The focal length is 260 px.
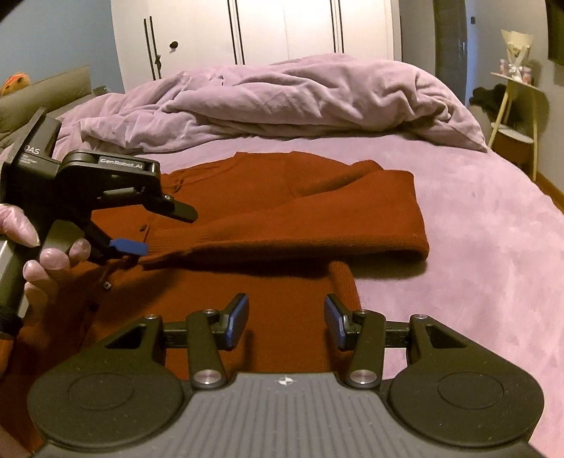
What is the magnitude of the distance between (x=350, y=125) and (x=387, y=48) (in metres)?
1.77

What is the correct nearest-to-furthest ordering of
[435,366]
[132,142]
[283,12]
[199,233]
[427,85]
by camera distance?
[435,366], [199,233], [427,85], [132,142], [283,12]

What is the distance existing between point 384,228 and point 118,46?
2.90m

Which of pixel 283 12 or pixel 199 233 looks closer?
pixel 199 233

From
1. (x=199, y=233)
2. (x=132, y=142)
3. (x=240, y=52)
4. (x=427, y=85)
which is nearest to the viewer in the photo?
(x=199, y=233)

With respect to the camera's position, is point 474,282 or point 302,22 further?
point 302,22

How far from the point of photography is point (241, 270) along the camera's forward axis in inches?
8.94

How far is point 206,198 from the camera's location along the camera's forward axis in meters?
0.35

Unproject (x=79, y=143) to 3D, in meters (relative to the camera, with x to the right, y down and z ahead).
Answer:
(-0.683, -0.311, 0.630)

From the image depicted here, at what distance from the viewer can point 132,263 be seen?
250mm

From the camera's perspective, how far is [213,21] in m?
1.56

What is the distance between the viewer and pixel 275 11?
148.7 cm

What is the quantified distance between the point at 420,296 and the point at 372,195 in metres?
0.12

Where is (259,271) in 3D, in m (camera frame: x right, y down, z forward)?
(-0.023, 0.029, 0.223)

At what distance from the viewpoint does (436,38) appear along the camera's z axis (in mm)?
2409

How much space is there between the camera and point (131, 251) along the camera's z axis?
0.749 feet

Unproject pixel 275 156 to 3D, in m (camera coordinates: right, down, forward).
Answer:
(-0.017, -0.135, 0.423)

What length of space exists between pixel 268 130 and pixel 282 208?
359 millimetres

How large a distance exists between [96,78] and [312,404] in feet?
8.77

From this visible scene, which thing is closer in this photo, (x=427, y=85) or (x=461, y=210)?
(x=461, y=210)

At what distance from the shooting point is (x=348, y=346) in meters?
0.09

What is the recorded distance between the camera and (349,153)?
0.43 metres

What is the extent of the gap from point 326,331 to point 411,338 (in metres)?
0.10
